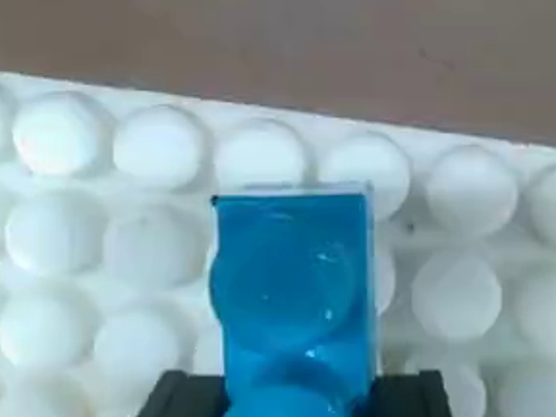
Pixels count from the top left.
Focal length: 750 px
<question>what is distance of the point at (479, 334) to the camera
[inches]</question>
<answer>8.6</answer>
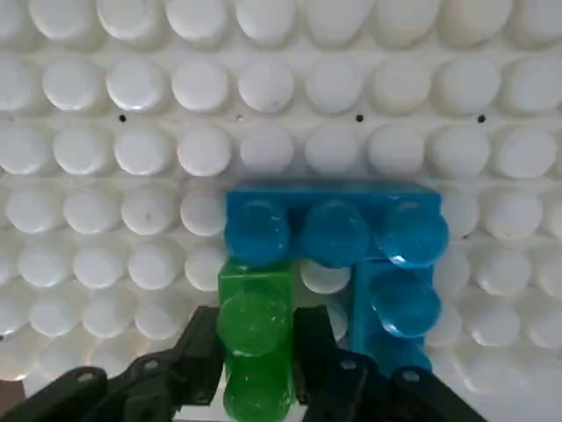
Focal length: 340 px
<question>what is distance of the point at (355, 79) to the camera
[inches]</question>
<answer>6.2</answer>
